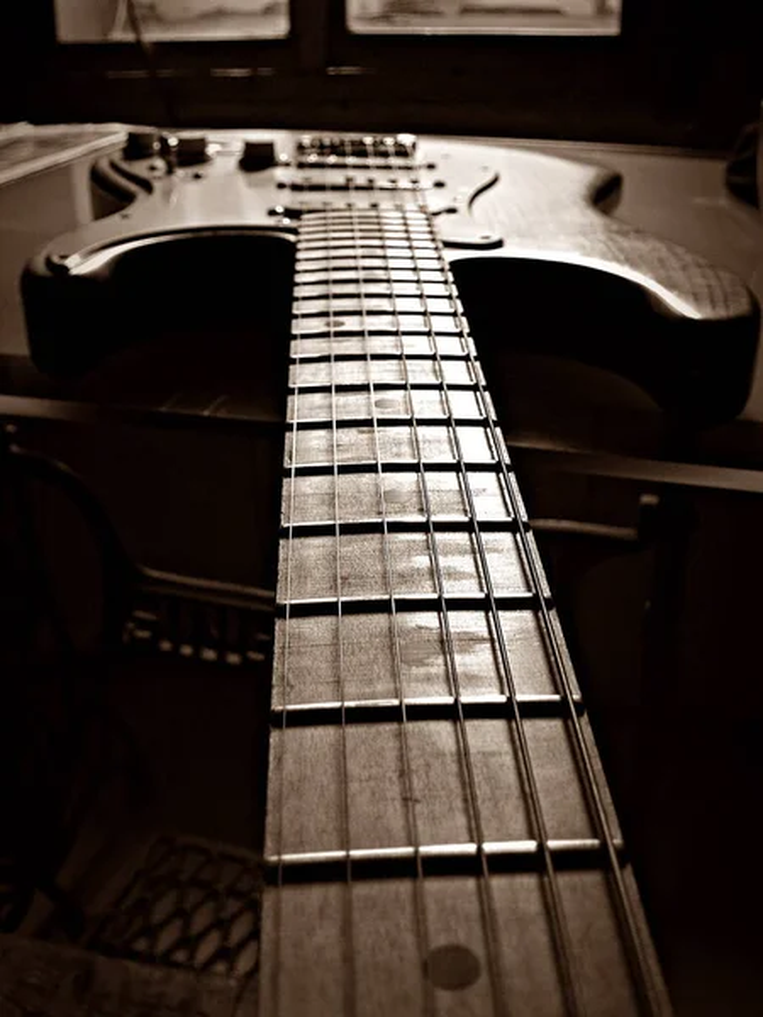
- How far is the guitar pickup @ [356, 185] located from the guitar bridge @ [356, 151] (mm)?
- Somewhere around 88 mm.
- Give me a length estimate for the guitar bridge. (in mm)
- Looks like 73 mm.
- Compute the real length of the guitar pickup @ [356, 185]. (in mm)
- I'd guess 87 mm.
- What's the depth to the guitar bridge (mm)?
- Maybe 926 mm.
